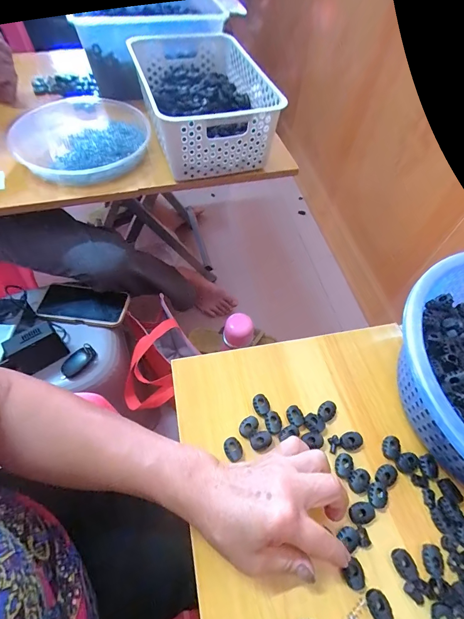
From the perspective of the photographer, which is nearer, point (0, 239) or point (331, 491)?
point (331, 491)

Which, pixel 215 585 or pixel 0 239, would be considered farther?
pixel 0 239

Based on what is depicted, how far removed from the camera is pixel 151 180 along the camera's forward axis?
56.1 centimetres

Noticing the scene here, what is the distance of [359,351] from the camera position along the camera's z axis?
40.1cm

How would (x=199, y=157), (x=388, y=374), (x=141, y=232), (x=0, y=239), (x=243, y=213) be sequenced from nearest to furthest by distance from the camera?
(x=388, y=374) < (x=199, y=157) < (x=0, y=239) < (x=141, y=232) < (x=243, y=213)

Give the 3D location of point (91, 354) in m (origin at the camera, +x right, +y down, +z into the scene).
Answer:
(-0.253, 0.080, 0.575)

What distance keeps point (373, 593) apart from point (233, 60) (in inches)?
30.58

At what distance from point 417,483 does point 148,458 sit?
26.1cm

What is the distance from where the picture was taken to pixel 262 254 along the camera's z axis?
160.3 centimetres

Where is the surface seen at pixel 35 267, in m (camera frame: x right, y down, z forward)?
(-0.383, -0.082, 0.624)

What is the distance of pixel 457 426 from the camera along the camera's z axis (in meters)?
0.251

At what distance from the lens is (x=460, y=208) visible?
24.96 inches

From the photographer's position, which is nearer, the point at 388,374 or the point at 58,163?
the point at 388,374

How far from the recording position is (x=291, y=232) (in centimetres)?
148.6

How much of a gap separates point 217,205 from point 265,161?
0.840 metres

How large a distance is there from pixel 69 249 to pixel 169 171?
9.07 inches

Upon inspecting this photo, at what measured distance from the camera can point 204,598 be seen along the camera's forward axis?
258 mm

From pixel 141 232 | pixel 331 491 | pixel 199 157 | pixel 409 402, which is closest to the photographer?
pixel 331 491

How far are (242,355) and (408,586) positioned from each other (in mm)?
252

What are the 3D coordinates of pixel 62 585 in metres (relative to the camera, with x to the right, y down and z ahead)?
(-0.144, 0.235, 0.273)

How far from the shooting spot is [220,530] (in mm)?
237

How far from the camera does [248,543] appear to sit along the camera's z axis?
23.2cm

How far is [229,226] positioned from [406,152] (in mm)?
843
